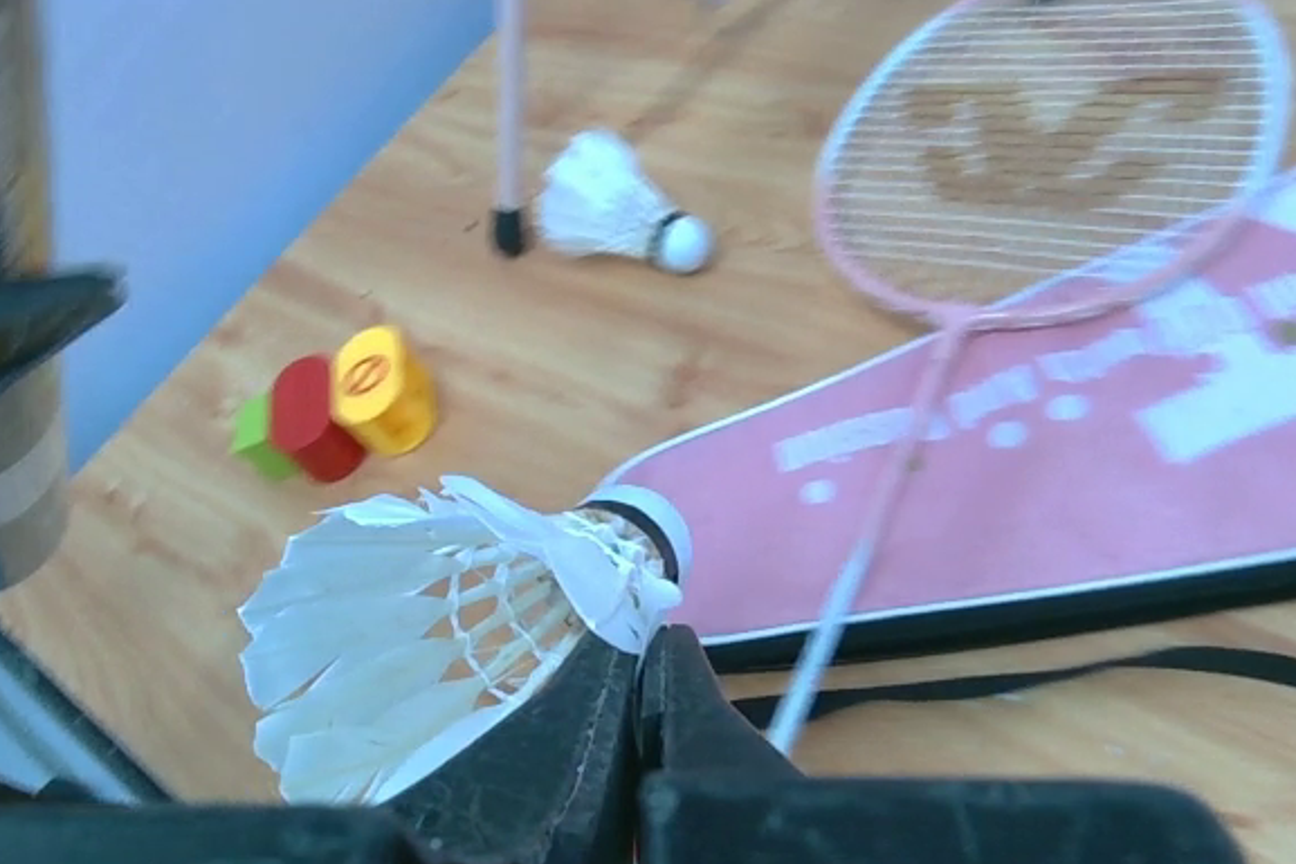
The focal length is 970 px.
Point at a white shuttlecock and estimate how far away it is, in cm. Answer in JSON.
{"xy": [605, 212], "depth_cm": 48.2}
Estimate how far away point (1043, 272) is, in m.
0.406
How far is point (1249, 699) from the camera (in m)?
0.315
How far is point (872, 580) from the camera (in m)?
0.363
